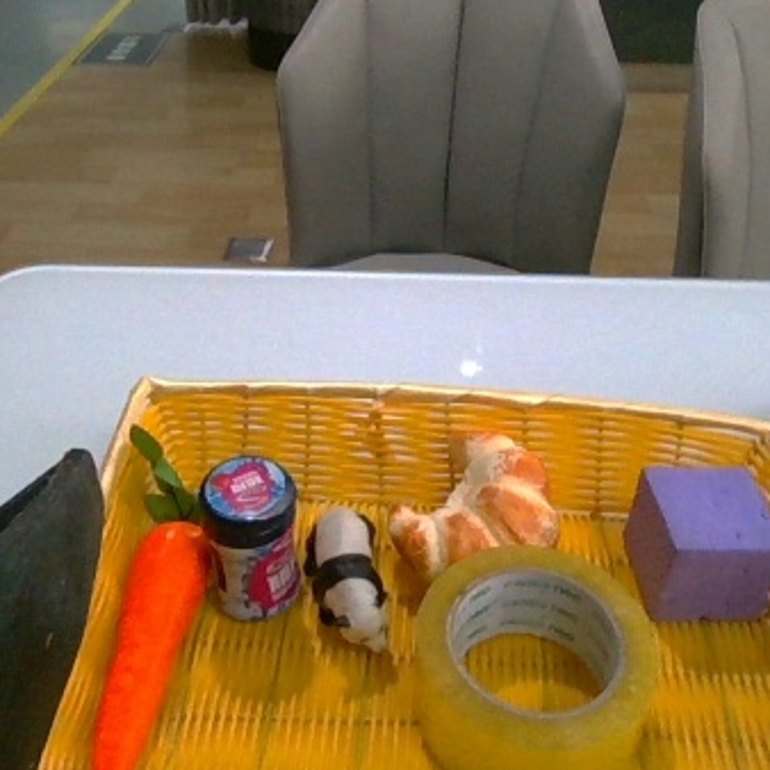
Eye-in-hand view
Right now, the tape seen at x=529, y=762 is 32.7 centimetres from the gripper tips.
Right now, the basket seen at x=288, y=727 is 37.8 centimetres from the gripper tips.
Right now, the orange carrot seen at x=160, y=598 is 38.2 centimetres from the gripper tips.
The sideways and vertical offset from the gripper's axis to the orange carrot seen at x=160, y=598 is 11.4 centimetres left and 28.0 centimetres down.
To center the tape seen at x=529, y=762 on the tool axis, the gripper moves 5.5 centimetres right and 28.5 centimetres down.
